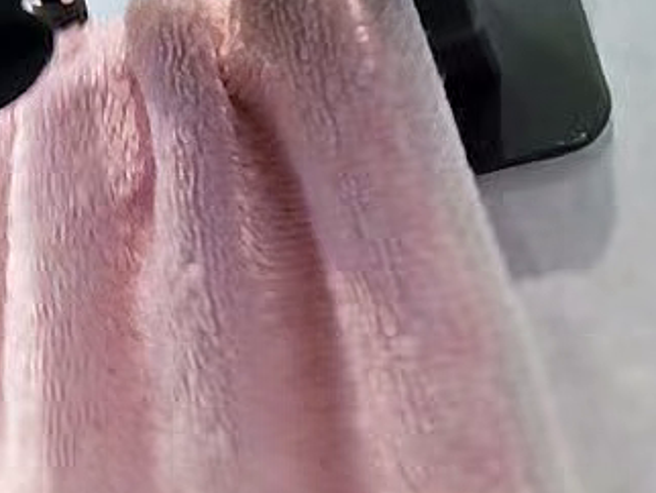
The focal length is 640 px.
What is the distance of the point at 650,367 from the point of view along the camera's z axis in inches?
8.24

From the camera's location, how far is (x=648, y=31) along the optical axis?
0.211 m

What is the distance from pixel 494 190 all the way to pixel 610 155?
0.034 meters

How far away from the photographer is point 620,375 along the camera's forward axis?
21.2 centimetres

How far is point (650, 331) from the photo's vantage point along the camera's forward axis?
8.25 inches

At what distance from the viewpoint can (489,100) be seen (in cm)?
21.3

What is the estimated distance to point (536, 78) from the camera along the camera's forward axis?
211 millimetres

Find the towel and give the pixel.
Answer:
(239, 355)

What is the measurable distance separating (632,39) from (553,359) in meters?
0.100

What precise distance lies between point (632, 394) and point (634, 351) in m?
0.012

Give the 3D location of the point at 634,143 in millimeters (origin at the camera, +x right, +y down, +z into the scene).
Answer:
(89, -31, 211)

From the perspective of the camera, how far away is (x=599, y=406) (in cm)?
21.3

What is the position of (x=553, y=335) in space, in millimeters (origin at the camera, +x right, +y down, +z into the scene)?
(67, 27, 218)

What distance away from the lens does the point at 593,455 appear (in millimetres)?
214
